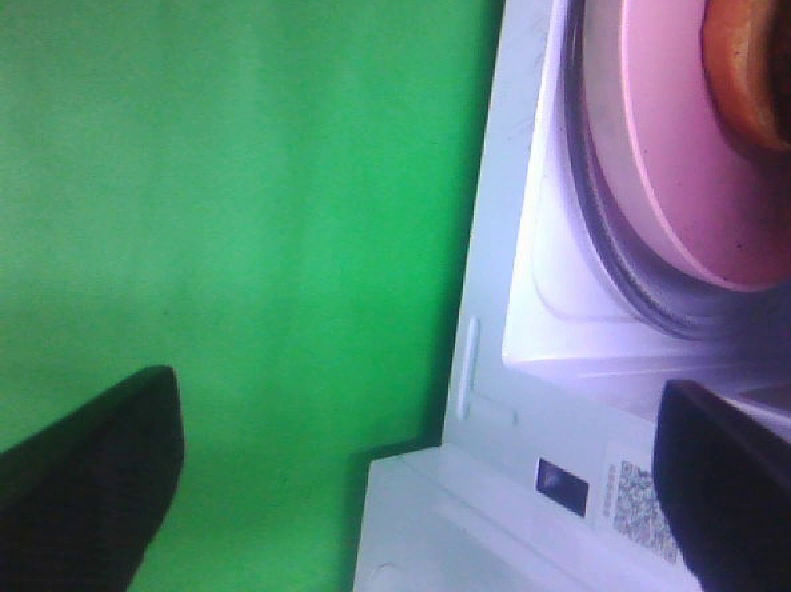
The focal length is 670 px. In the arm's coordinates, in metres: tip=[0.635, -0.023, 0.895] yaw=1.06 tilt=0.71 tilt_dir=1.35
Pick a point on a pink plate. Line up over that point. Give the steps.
Pink plate: at (667, 126)
Going straight down, the gripper lands at: (164, 288)
Gap right in the image ≈ 0.197 m
Gap up in the image ≈ 0.054 m
Image right, in the arm's axes = (cos(yaw), sin(yaw)) = (cos(1.06), sin(1.06)) = (0.489, 0.872)
Image up, in the arm's axes = (-sin(yaw), cos(yaw)) = (-0.872, 0.489)
Move = gap right * image right + gap up * image up = 0.197 * (0.489, 0.872) + 0.054 * (-0.872, 0.489) = (0.049, 0.198) m
Target = tip + move = (0.635, -0.023) + (0.049, 0.198) = (0.684, 0.175) m
Distance to move = sqrt(0.049^2 + 0.198^2) = 0.204 m
Lined up before the move (within 0.02 m)? 0.204 >= 0.02, so no
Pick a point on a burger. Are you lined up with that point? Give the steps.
Burger: at (780, 52)
Going straight down, the gripper lands at: (164, 288)
Gap right in the image ≈ 0.241 m
Gap up in the image ≈ 0.086 m
Image right, in the arm's axes = (cos(yaw), sin(yaw)) = (cos(1.06), sin(1.06)) = (0.489, 0.872)
Image up, in the arm's axes = (-sin(yaw), cos(yaw)) = (-0.872, 0.489)
Move = gap right * image right + gap up * image up = 0.241 * (0.489, 0.872) + 0.086 * (-0.872, 0.489) = (0.043, 0.252) m
Target = tip + move = (0.635, -0.023) + (0.043, 0.252) = (0.678, 0.229) m
Distance to move = sqrt(0.043^2 + 0.252^2) = 0.256 m
Lined up (within 0.02 m)? 0.256 >= 0.02, so no
